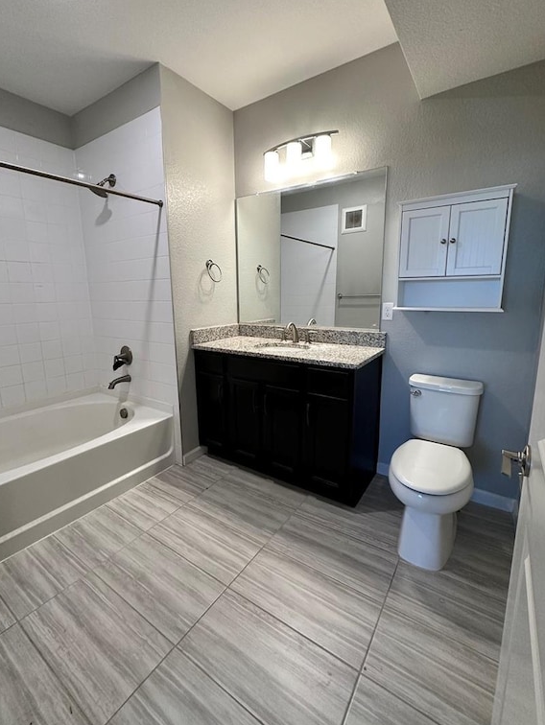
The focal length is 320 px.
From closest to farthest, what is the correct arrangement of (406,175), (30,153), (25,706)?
(25,706)
(406,175)
(30,153)

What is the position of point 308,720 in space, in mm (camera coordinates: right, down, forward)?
(106, 1083, 1043)

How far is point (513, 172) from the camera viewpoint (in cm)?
161

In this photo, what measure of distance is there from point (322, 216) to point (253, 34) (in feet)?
3.47

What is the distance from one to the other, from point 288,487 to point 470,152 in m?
2.22

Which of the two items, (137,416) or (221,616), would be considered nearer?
(221,616)

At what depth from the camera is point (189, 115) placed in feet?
6.81

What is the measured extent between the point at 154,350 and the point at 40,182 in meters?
1.54

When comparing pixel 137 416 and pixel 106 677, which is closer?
pixel 106 677

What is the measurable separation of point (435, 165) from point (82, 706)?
2773 millimetres

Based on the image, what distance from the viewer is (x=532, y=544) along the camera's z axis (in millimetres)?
676

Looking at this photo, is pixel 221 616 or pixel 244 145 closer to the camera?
pixel 221 616

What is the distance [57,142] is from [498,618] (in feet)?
12.7

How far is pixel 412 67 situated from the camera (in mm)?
1499

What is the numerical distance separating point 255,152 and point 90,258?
1596 millimetres

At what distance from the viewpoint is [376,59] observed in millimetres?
1830

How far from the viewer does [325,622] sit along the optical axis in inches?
52.1

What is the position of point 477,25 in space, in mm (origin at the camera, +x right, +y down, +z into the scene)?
(826, -1367, 1248)

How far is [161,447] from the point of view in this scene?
2.35 meters

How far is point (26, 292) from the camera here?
232 centimetres

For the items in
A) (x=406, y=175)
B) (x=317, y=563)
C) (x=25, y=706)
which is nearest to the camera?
(x=25, y=706)

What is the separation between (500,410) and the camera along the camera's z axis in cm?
186

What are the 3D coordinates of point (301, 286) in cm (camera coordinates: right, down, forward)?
(22, -59, 243)
